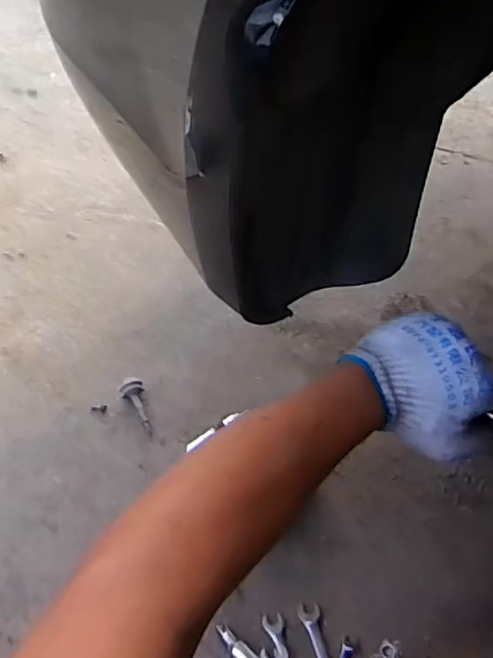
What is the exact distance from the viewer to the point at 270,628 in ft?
2.70

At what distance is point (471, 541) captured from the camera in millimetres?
932

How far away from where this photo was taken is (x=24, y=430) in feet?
3.48

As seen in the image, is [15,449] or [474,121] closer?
[15,449]

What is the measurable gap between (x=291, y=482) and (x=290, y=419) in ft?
0.14

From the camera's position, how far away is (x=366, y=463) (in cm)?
101.0

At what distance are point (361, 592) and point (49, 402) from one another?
649 mm

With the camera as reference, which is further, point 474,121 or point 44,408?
point 474,121

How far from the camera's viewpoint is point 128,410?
3.542 ft

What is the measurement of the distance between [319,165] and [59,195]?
117.1 centimetres

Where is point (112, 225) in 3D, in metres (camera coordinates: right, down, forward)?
(-0.352, -0.270, 1.495)

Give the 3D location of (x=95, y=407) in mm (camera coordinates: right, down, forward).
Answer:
(-286, 149, 1071)

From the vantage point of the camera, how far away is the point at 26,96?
6.579ft

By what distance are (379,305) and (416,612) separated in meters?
0.64

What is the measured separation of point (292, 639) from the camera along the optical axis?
81.6 centimetres

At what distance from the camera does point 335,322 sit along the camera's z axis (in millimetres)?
1255

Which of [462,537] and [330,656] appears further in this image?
[462,537]

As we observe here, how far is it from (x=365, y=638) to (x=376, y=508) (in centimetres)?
21.1

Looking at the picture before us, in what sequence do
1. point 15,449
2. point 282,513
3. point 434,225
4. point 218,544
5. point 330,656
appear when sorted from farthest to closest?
1. point 434,225
2. point 15,449
3. point 330,656
4. point 282,513
5. point 218,544

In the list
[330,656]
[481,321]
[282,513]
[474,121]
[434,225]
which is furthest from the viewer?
[474,121]

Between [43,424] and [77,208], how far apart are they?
68.1 cm

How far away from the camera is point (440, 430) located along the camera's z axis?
466 mm

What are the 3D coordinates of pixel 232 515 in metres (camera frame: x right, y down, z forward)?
(-0.008, 0.103, 0.317)
